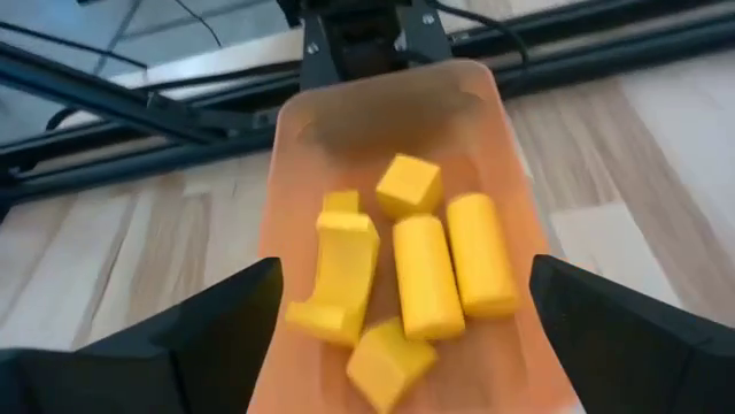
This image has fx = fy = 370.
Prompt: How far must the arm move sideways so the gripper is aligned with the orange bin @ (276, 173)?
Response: About 6.7 cm to the left.

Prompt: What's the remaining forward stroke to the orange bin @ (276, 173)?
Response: Something like 12.1 cm.

